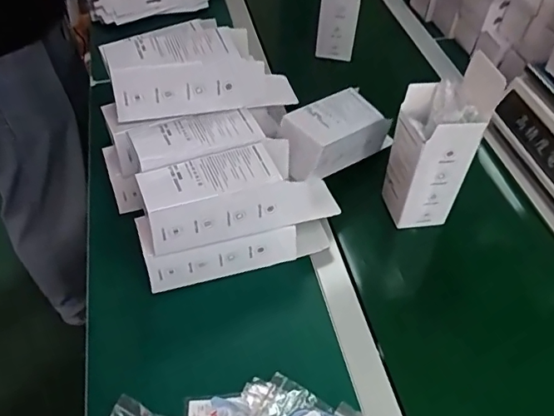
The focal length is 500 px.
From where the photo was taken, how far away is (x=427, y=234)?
0.838 meters

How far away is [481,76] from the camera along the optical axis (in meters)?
0.571

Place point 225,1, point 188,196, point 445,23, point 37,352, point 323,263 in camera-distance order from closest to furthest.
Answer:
point 188,196
point 323,263
point 445,23
point 225,1
point 37,352

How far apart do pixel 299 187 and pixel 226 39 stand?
21.6 centimetres

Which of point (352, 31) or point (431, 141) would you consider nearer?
point (431, 141)

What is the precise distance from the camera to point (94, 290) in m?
0.640

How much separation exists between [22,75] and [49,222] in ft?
1.319

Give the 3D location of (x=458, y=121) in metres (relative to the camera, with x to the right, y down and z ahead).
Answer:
(0.211, -0.101, 0.579)

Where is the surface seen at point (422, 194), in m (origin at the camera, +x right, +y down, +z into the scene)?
(0.193, -0.018, 0.665)

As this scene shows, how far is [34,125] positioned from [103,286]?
42.7 cm

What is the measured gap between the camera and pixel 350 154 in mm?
696

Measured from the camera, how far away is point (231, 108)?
2.184 feet

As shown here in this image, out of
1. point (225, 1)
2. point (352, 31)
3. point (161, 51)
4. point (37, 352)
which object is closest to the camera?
point (161, 51)

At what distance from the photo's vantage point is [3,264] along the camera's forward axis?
5.151ft

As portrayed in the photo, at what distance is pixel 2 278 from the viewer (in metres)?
1.563

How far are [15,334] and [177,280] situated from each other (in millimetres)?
1223

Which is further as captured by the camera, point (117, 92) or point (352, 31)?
point (352, 31)

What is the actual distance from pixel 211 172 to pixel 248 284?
0.164 m

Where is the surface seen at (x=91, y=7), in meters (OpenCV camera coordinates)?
(-0.378, -0.409, 1.013)

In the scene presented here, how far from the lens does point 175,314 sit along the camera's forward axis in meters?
0.638

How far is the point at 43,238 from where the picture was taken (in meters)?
1.149

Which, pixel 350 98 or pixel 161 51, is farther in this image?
pixel 350 98

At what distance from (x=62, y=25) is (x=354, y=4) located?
536mm
